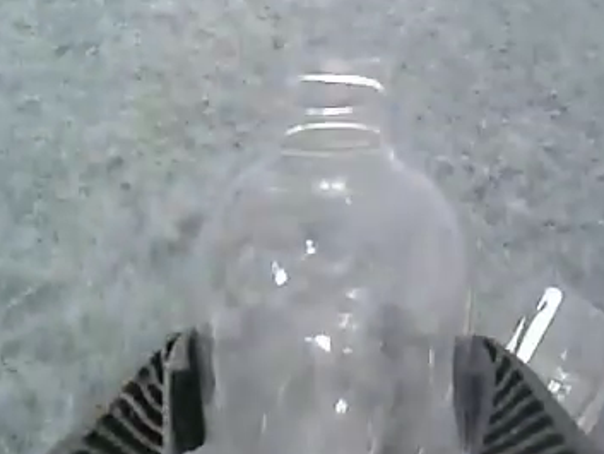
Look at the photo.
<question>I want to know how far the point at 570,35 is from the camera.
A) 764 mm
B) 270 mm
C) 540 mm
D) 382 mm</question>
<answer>D) 382 mm</answer>
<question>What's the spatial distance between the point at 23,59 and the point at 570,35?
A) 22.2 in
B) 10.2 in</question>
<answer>B) 10.2 in</answer>
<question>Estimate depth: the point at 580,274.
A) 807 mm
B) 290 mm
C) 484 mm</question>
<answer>B) 290 mm</answer>
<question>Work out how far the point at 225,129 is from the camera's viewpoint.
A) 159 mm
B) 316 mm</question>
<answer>B) 316 mm</answer>
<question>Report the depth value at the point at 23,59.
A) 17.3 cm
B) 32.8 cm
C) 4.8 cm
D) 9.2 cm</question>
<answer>B) 32.8 cm</answer>
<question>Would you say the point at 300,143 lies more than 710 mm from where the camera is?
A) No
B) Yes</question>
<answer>A) No</answer>
